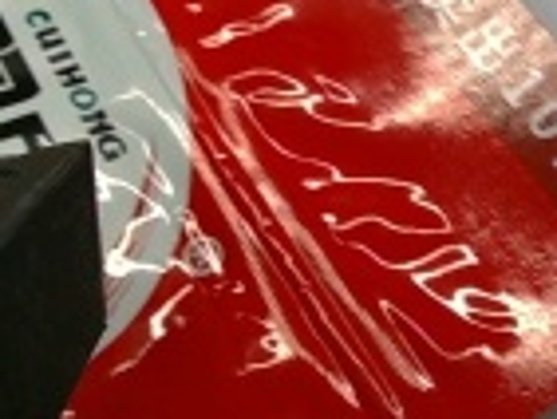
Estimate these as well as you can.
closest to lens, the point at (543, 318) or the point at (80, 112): the point at (543, 318)
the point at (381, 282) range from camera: 10.7 cm
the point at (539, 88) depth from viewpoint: 10.7 cm
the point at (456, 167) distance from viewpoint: 10.8 cm
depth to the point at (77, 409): 10.8 cm
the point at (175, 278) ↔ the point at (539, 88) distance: 5.2 cm
